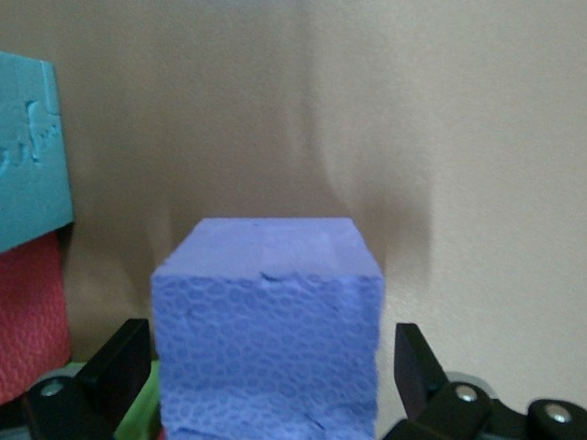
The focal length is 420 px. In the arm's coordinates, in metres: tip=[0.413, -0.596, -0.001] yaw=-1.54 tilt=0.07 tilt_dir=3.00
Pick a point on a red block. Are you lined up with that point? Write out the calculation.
Red block: at (10, 331)
Going straight down, the gripper lands at: (274, 336)
Error right in the picture ≈ -0.086 m
Error up in the picture ≈ 0.020 m
Picture right, in the arm's axes = (cos(yaw), sin(yaw)) = (cos(-1.54), sin(-1.54)) = (0.031, -1.000)
Picture up, in the arm's axes = (-sin(yaw), cos(yaw)) = (1.000, 0.031)
Move = error right × picture right + error up × picture up = -0.086 × (0.031, -1.000) + 0.020 × (1.000, 0.031) = (0.017, 0.087) m
New position = tip + move = (0.413, -0.596) + (0.017, 0.087) = (0.430, -0.509) m
Distance to move = √(0.017² + 0.087²) = 0.089 m
Lined up (within 0.02 m)? 0.089 ≥ 0.02, so no
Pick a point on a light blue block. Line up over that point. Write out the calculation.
Light blue block: at (10, 182)
Going straight down, the gripper lands at: (274, 336)
Error right in the picture ≈ -0.078 m
Error up in the picture ≈ 0.070 m
Picture right, in the arm's axes = (cos(yaw), sin(yaw)) = (cos(-1.54), sin(-1.54)) = (0.031, -1.000)
Picture up, in the arm's axes = (-sin(yaw), cos(yaw)) = (1.000, 0.031)
Move = error right × picture right + error up × picture up = -0.078 × (0.031, -1.000) + 0.070 × (1.000, 0.031) = (0.068, 0.080) m
New position = tip + move = (0.413, -0.596) + (0.068, 0.080) = (0.481, -0.516) m
Distance to move = √(0.068² + 0.080²) = 0.105 m
Lined up already (within 0.02 m)? 0.105 ≥ 0.02, so no
